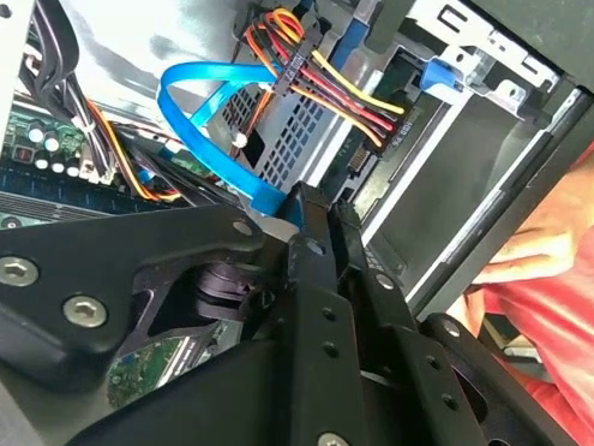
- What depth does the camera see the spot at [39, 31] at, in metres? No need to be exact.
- around 0.16 metres
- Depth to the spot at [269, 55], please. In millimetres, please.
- around 179 millimetres
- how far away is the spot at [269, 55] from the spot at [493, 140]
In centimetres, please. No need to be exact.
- around 12 centimetres
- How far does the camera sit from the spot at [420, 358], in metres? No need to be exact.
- around 0.09 metres
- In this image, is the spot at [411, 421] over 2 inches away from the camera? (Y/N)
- Y
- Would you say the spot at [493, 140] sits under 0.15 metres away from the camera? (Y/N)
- N
